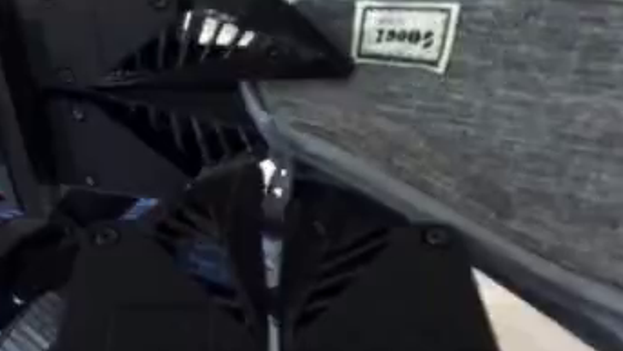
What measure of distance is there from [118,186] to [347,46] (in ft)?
0.31

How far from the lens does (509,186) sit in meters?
0.17

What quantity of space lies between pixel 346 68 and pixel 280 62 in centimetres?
2.2

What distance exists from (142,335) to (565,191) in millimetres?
104

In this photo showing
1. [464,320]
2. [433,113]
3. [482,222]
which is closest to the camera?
[464,320]

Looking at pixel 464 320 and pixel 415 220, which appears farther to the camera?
pixel 415 220

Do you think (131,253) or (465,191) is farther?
(465,191)

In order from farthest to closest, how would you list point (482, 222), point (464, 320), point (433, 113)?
point (433, 113) → point (482, 222) → point (464, 320)

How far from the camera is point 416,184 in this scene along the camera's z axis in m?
0.18

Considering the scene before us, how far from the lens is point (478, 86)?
0.621 ft

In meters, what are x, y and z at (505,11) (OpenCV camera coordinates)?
(0.054, -0.046, 0.189)

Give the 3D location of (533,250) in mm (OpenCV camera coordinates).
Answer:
(52, 17, 161)

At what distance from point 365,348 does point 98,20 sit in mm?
127

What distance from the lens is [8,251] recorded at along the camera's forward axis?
364 mm

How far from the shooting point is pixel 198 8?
0.619ft

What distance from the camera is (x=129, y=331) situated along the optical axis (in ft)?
0.39

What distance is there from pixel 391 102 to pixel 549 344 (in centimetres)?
18.9

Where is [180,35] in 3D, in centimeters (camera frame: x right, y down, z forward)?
(-4.0, -4.2, 19.6)

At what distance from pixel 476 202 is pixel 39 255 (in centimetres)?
29.6

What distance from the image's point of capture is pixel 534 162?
0.17 metres

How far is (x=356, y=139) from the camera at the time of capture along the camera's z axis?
19.9 centimetres

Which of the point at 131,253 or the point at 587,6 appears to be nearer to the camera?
the point at 131,253

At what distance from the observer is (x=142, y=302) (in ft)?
0.42
